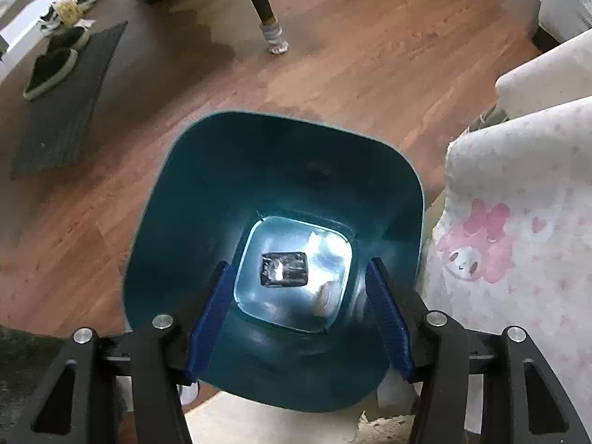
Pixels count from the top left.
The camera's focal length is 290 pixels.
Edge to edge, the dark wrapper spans 7.5 cm.
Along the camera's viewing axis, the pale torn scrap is 44.5 cm out.
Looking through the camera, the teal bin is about 34.5 cm away.
